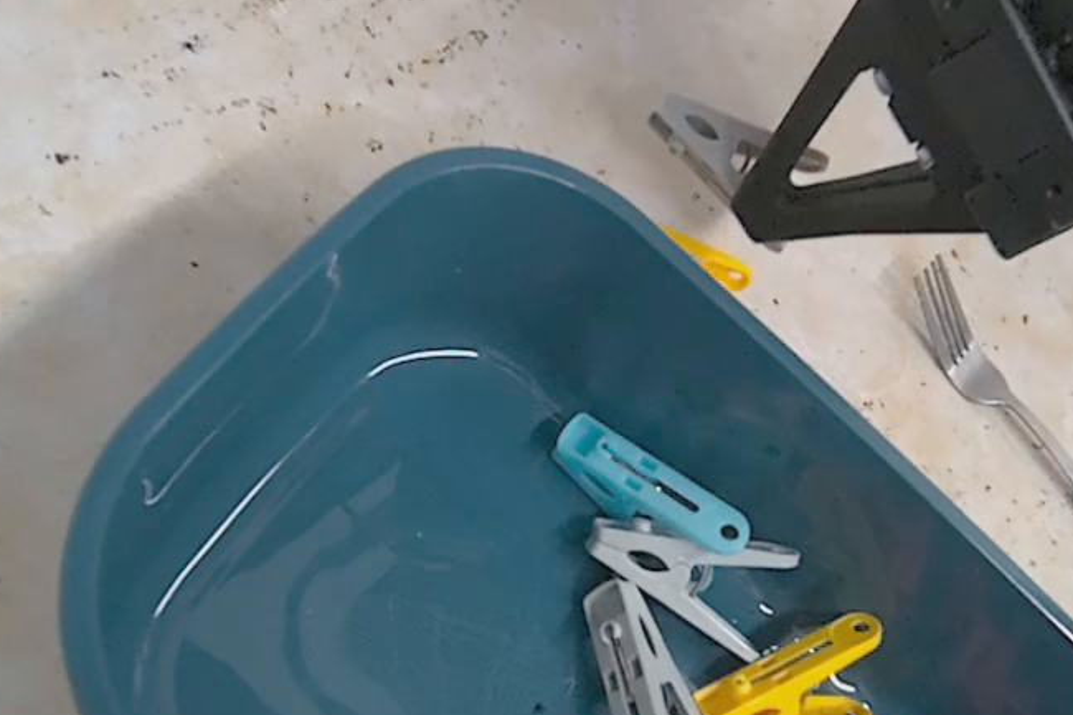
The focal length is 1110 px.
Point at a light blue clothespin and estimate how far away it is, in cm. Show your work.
Location: (611, 469)
Endpoints: (558, 436), (729, 549)
Size in the image = √((729 - 558)² + (549 - 436)²) = 205 px
True size ≈ 5.2 cm
Depth = focal length × true size / size in the image = 1110 × 5.2 / 205 = 28.2 cm
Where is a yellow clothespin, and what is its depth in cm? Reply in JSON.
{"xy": [766, 702], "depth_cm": 28.2}
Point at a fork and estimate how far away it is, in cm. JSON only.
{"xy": [953, 345], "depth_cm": 38.8}
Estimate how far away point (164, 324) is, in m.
0.266
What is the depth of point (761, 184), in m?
0.315
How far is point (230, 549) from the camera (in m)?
0.250
